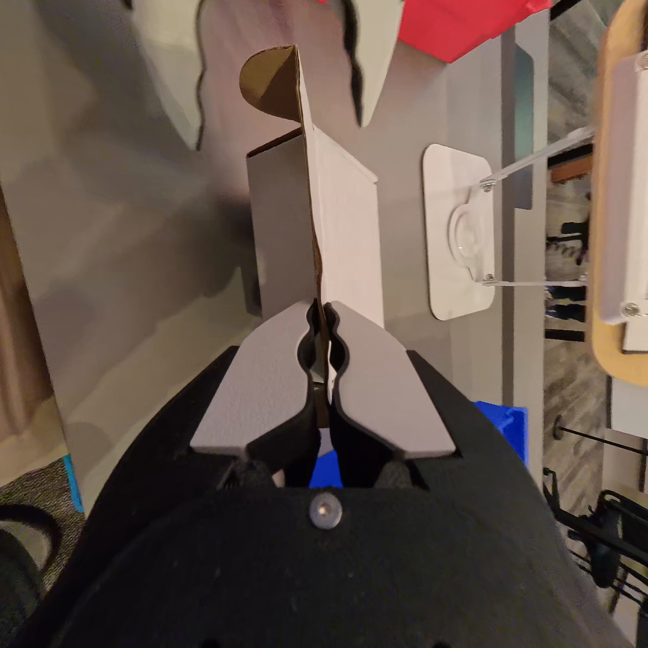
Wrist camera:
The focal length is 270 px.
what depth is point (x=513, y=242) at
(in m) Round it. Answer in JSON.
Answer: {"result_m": 0.48}
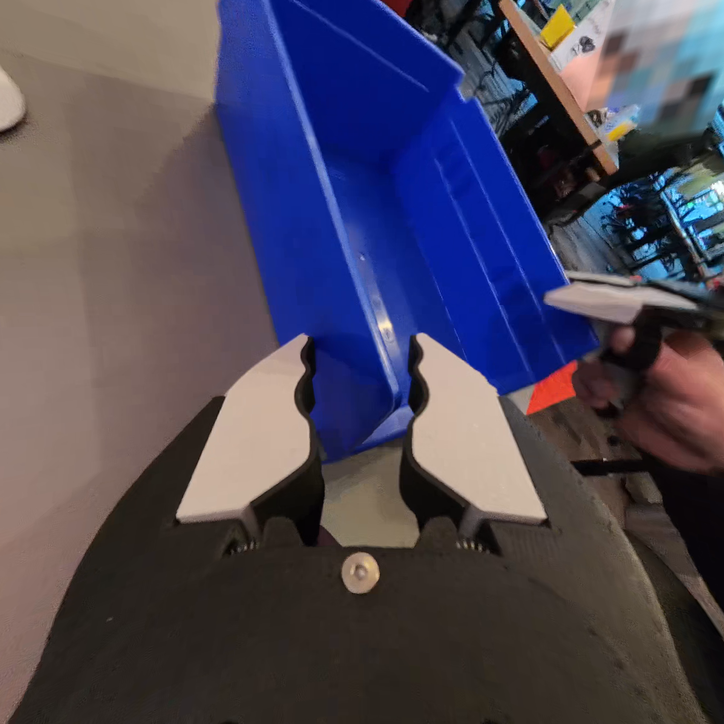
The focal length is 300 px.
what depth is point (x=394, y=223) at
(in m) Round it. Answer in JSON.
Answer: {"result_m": 0.31}
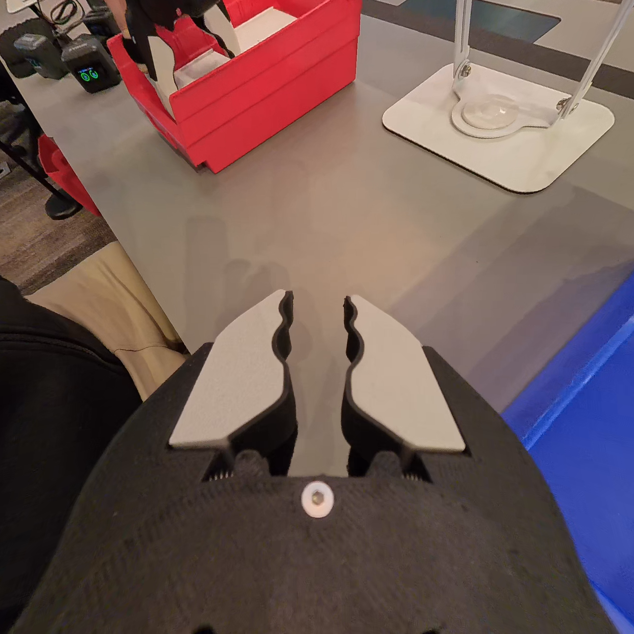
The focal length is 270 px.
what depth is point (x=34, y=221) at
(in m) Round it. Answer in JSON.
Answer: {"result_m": 1.54}
